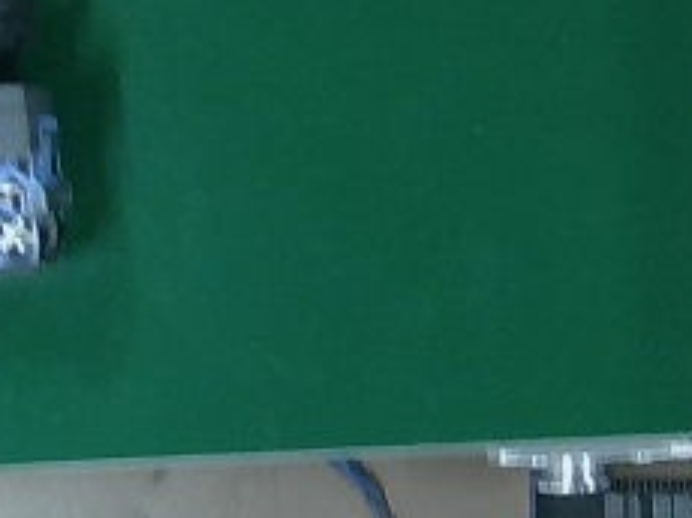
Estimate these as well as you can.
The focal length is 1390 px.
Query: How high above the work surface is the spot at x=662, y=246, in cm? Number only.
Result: 7.0
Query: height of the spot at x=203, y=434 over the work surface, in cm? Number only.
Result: 7.1
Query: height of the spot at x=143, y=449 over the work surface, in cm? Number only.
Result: 7.1
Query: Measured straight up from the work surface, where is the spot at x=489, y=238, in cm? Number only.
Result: 6.9
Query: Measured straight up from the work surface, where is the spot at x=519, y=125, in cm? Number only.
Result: 6.8
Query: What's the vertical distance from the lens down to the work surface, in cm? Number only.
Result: 39.7
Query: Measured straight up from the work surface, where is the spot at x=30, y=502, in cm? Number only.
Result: 0.0
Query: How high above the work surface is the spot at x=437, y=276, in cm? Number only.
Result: 6.9
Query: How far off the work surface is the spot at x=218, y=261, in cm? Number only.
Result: 6.9
